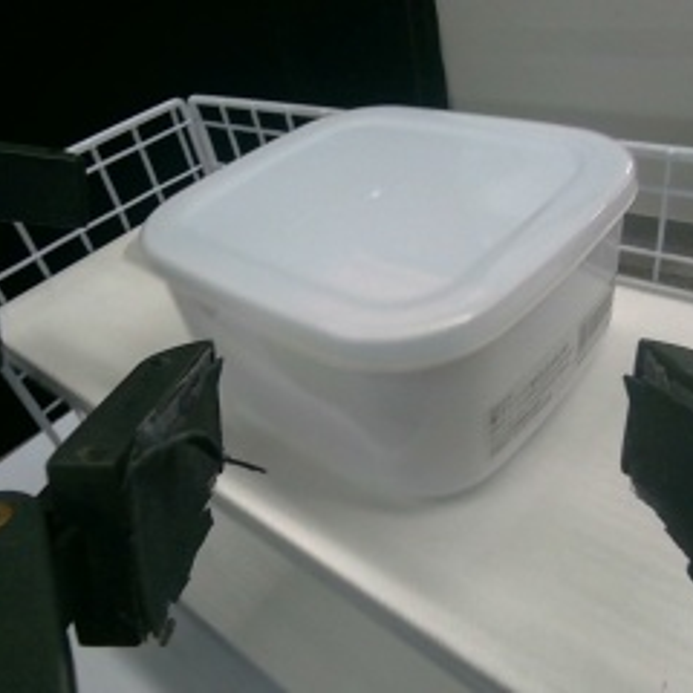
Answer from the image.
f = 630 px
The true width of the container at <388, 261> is 13.1 cm.
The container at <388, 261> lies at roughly 15.6 cm from the camera.
